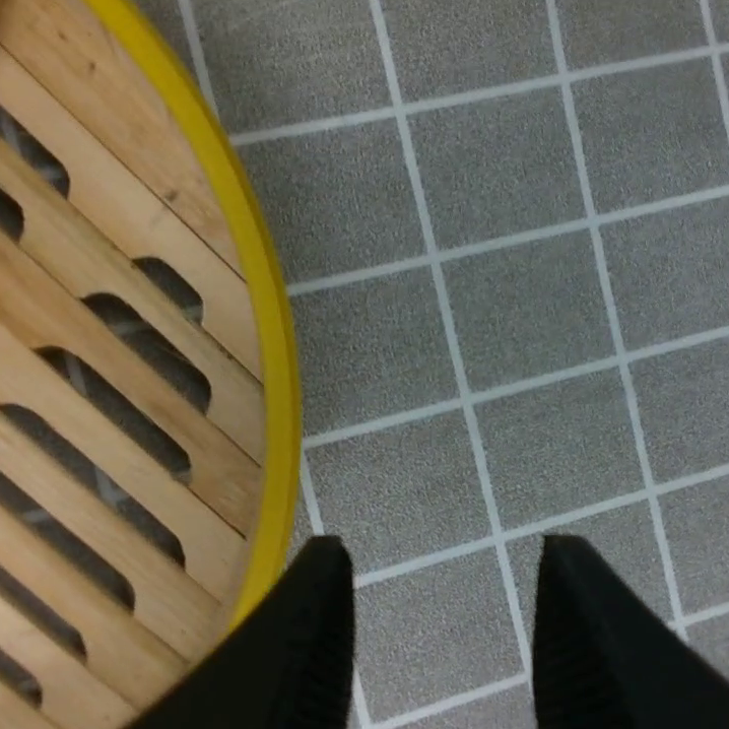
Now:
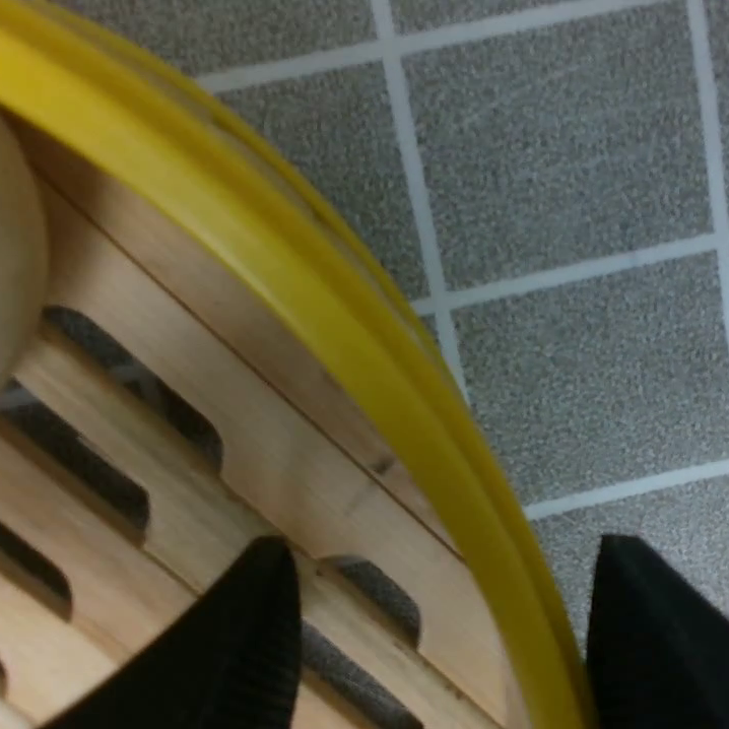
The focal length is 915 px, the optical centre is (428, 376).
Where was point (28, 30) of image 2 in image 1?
out of view
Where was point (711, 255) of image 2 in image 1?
[394, 117]
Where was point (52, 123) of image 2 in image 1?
out of view
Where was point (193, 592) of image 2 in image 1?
[51, 275]
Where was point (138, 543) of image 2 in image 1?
[16, 240]
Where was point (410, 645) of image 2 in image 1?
[195, 320]
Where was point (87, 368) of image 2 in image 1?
out of view
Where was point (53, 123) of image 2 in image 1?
out of view
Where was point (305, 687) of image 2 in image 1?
[126, 352]
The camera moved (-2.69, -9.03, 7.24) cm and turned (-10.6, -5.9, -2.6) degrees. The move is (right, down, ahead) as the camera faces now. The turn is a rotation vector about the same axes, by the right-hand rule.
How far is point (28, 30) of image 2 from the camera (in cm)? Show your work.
Same point in image 1: out of view, so can't triangulate
Depth ≈ 7.2 cm
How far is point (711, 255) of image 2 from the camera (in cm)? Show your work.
Same point in image 1: (394, 117)
Lens distortion: small
Without the rotation = (394, 117) rotated by (10.6, 5.9, 2.6) degrees = (506, -78)
Parallax in y = -78 − 255 = -333 px
Pixels from centre = -78 − 376 = -454 px
Depth = (focal length × move down − pixels from centre × move ahead) ÷ parallax = (915 × (-9.03) − (-454) × 7.24) ÷ (-333) = (-8262.45 − (-3286.96)) ÷ (-333) = -4975.49 ÷ (-333) = 14.9 cm
